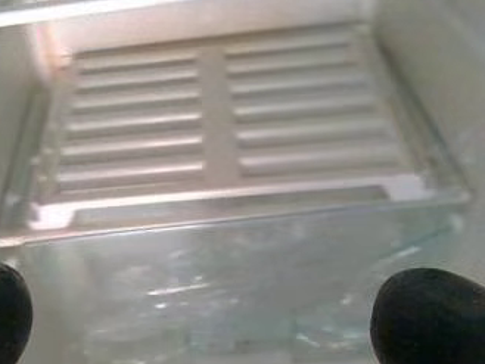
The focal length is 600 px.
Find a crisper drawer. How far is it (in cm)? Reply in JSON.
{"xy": [205, 295], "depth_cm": 55.0}
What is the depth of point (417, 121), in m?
0.480
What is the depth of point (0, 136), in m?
0.498
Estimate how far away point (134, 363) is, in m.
0.620
